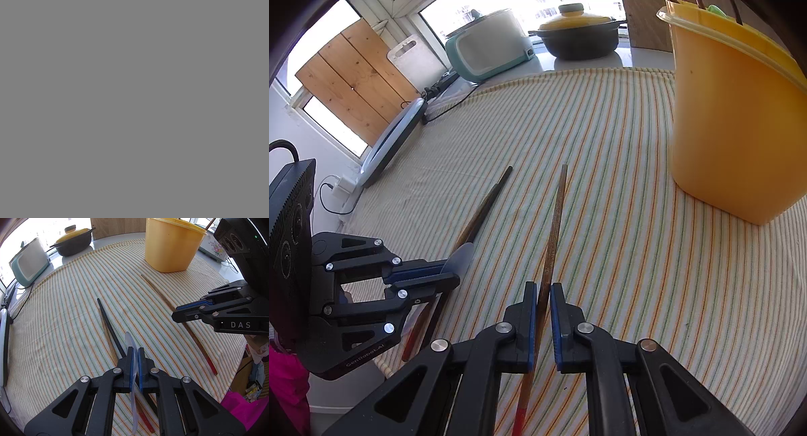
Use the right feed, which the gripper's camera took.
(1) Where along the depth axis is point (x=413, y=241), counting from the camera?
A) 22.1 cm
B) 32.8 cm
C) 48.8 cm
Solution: A) 22.1 cm
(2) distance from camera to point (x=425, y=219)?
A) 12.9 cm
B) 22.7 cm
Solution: B) 22.7 cm
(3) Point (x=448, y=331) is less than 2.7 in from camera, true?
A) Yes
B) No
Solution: B) No
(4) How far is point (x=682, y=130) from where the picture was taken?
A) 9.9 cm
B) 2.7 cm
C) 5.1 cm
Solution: A) 9.9 cm
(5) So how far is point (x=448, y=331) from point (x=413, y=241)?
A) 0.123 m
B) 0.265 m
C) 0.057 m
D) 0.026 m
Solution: A) 0.123 m
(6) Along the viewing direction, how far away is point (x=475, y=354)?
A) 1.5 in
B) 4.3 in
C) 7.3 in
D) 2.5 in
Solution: D) 2.5 in
